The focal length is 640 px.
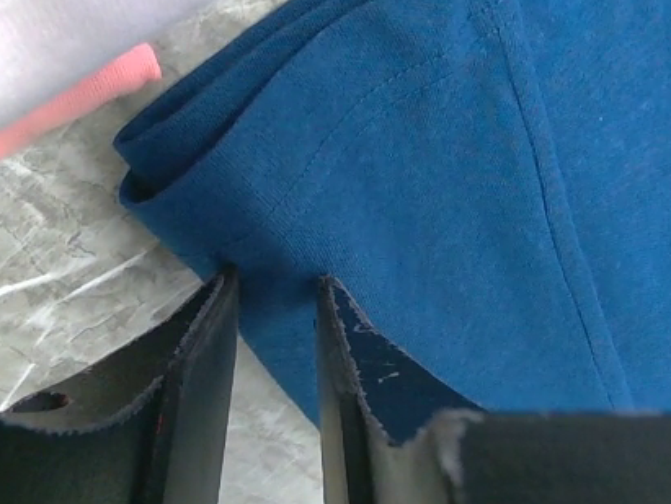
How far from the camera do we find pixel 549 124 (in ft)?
0.580

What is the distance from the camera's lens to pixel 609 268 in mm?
205

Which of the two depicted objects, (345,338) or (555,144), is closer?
(345,338)

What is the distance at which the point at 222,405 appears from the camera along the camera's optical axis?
0.131 metres

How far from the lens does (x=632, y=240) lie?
20.5 centimetres

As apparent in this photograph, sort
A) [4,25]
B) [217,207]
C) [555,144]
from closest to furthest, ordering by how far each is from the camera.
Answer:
[4,25], [217,207], [555,144]

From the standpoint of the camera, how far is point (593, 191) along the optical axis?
0.191 m

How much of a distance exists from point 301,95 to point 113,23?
0.284 feet

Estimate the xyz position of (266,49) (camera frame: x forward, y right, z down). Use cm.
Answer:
(13.7, -1.5, -4.4)

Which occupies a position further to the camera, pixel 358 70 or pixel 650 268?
pixel 650 268

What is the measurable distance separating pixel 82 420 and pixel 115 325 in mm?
88

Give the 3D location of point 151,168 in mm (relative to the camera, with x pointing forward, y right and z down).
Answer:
(133, -39, -18)

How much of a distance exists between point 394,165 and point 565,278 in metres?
0.073

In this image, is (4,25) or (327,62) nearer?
(4,25)

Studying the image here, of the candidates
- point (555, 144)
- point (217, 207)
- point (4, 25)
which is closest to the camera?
point (4, 25)

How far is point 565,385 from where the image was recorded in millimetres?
215

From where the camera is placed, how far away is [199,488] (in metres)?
0.107

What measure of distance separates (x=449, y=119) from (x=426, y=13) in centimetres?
2.8

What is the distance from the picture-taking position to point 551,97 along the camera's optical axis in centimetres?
17.4

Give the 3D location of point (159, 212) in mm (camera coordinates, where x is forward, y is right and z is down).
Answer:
(135, -38, -8)

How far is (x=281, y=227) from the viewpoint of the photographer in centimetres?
14.8

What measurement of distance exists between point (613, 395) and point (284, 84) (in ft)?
0.531
